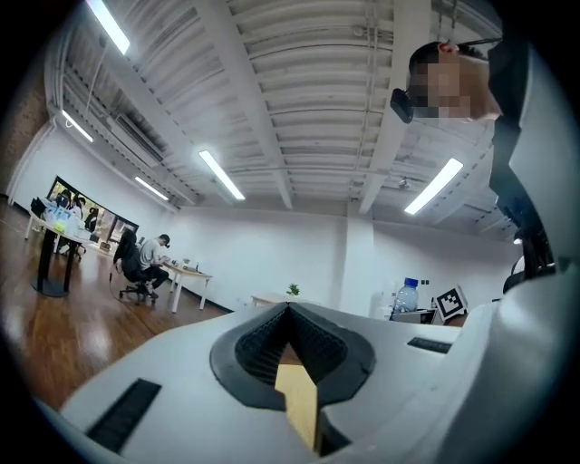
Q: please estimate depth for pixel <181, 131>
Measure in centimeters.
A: approx. 163.8 centimeters
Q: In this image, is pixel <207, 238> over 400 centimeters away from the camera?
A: no
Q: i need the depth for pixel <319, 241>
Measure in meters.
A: approx. 2.620 meters
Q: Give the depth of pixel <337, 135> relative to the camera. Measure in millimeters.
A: approx. 1499 millimeters
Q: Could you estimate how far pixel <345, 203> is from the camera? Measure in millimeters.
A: approx. 2693 millimeters
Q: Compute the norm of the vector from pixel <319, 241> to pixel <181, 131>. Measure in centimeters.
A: approx. 315.4 centimeters
